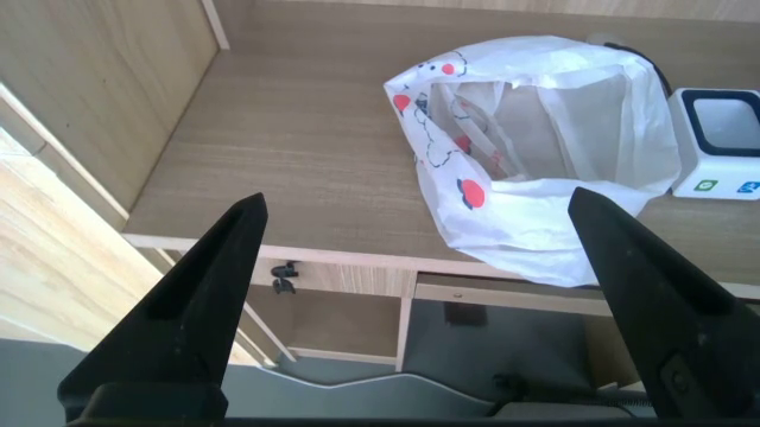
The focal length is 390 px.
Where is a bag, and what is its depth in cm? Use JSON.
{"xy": [534, 113], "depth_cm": 49.1}
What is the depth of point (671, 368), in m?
0.082
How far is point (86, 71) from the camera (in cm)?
34.8
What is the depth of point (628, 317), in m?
0.096
